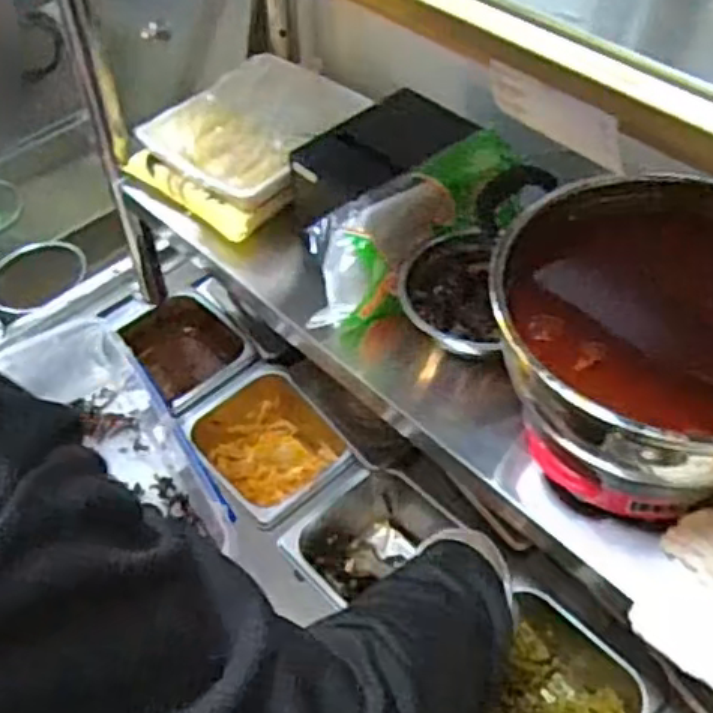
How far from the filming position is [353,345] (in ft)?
2.745

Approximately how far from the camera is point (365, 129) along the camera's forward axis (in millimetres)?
861

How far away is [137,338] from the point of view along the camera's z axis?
109.9 cm

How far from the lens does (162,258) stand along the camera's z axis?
43.23 inches

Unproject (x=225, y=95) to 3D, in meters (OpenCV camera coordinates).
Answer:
(-0.138, -0.276, 0.912)

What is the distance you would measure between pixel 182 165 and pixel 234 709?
0.630 meters

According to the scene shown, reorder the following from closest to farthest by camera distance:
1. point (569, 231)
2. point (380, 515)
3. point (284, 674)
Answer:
point (284, 674) < point (569, 231) < point (380, 515)

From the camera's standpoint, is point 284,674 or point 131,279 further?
point 131,279

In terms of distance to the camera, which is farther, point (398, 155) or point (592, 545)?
point (398, 155)

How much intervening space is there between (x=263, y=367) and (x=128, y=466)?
7.84 inches

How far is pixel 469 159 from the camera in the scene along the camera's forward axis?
79.5 cm

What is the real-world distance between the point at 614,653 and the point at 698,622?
217 mm

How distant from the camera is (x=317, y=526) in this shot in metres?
0.922

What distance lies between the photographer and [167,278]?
111.2 cm

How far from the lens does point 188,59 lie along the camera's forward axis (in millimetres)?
1445

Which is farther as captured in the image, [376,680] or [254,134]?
[254,134]

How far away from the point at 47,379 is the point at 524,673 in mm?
617

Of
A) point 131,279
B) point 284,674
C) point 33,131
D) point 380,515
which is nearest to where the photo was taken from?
point 284,674

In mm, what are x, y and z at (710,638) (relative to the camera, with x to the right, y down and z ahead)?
(241, 192, 610)

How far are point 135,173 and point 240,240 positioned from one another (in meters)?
0.156

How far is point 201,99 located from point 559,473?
53.8 centimetres

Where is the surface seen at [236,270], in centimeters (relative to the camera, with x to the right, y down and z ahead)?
(-12.3, -8.8, 89.3)

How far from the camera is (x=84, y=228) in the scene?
1393 millimetres
